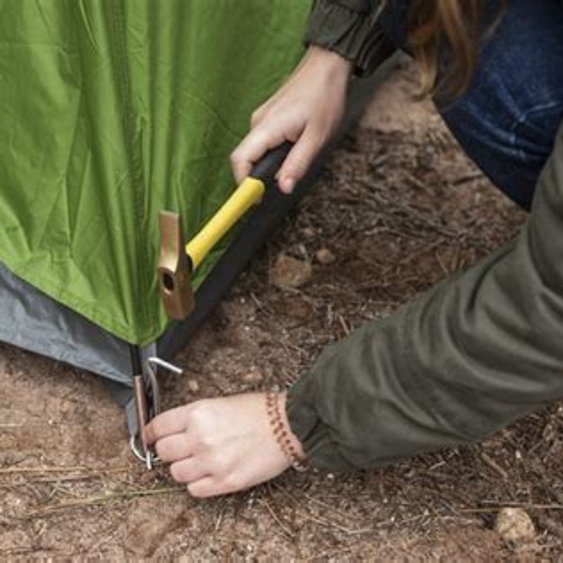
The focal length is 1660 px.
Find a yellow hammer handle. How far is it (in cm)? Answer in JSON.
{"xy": [225, 220], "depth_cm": 147.9}
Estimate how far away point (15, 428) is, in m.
1.623
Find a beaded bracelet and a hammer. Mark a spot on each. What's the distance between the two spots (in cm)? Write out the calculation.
Beaded bracelet: pixel (282, 433), depth ≈ 147.5 cm
Hammer: pixel (207, 236), depth ≈ 146.9 cm
Difference in the image plane ≈ 18.8 cm
Depth difference = 147.5 - 146.9 = 0.6 cm
Total distance = √(difference in the image plane² + depth difference²) = √(18.8² + 0.6²) = 18.8 cm
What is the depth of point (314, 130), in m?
1.532
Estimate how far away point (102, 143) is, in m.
1.533
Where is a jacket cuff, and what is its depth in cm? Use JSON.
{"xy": [312, 426], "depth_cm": 145.3}
